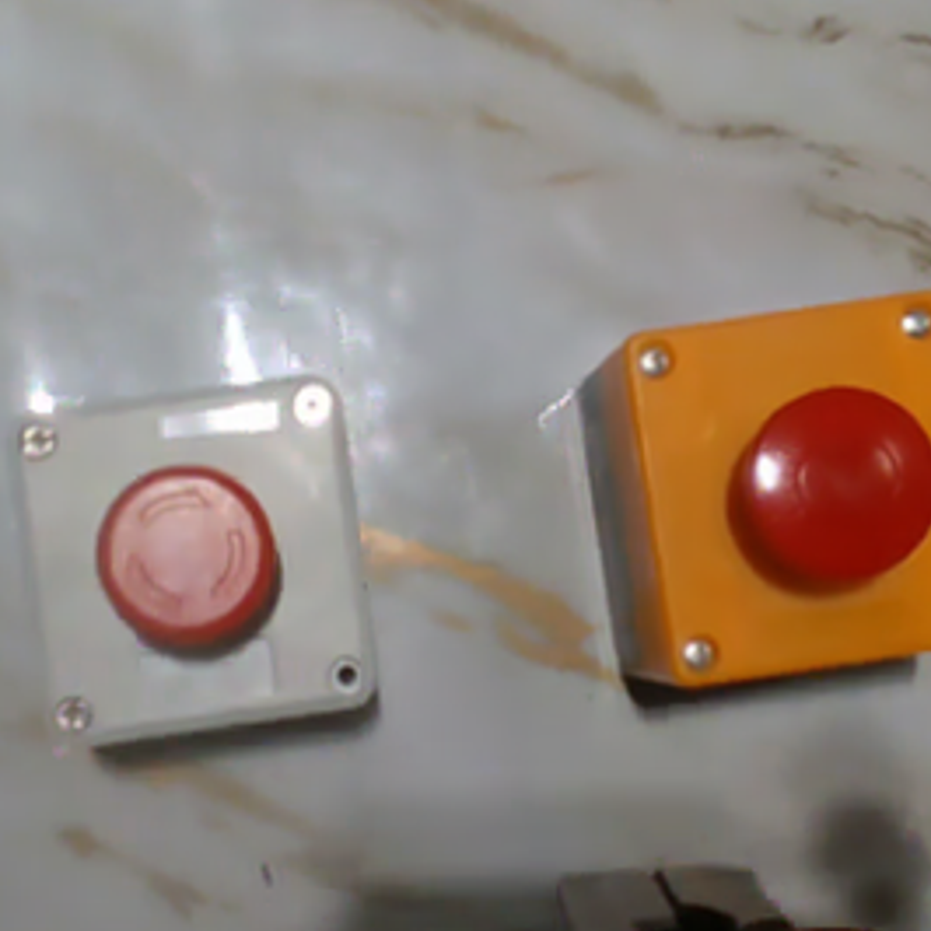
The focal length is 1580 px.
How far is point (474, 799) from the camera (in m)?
0.40
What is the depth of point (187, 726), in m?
0.33
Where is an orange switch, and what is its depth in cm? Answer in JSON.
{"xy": [803, 491], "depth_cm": 32.3}
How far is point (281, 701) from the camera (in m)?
0.33
